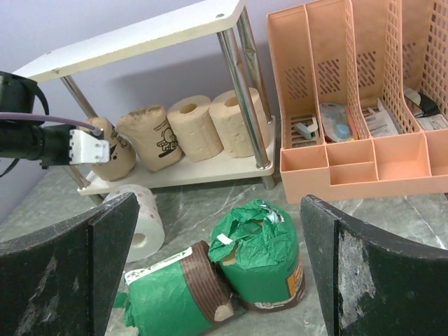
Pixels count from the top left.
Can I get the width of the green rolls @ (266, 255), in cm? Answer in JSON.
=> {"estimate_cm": 10.4}
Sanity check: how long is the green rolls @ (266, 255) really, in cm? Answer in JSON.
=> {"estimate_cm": 15.8}
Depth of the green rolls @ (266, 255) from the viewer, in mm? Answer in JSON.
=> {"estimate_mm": 333}
